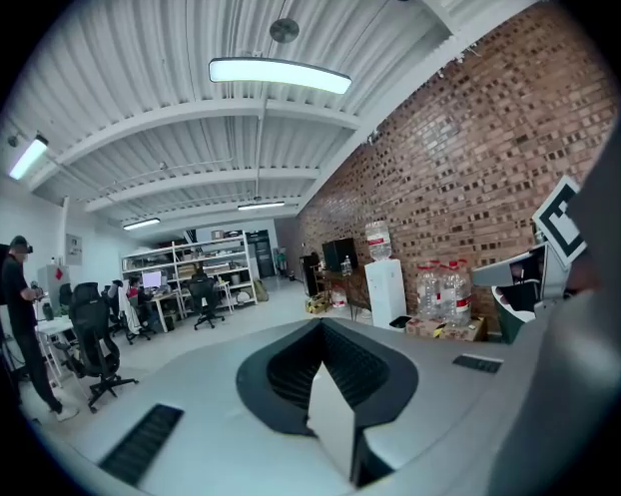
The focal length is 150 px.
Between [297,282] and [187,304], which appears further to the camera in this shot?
[297,282]

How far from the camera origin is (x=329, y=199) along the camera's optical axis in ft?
9.634

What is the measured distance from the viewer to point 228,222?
174.08 inches

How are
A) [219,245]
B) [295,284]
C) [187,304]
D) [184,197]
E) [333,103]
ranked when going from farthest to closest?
[295,284]
[219,245]
[187,304]
[184,197]
[333,103]

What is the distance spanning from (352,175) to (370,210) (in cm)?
66.3

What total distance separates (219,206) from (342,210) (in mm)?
3477

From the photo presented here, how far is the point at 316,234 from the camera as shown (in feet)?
12.693

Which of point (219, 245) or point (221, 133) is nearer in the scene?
point (221, 133)

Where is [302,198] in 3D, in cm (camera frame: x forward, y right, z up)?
(451.7, -26.8, 153.9)

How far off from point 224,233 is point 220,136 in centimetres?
264.1

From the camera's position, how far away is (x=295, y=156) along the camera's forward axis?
8.622 ft

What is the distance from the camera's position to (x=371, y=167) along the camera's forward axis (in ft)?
5.757

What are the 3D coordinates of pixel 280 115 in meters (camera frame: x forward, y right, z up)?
(1.422, -0.379, 1.570)

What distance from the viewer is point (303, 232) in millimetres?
4921

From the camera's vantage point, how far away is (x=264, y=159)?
252.8 centimetres

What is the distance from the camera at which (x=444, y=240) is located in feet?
3.631

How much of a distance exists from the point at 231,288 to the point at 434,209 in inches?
180.85

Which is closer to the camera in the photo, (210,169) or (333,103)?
(333,103)

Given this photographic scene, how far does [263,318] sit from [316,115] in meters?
3.521

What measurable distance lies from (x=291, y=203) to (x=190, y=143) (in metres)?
3.322

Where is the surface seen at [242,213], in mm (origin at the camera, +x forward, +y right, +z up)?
(4488, -2159, 1087)

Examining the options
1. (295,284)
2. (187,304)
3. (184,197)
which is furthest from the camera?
(295,284)

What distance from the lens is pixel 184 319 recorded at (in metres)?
3.025
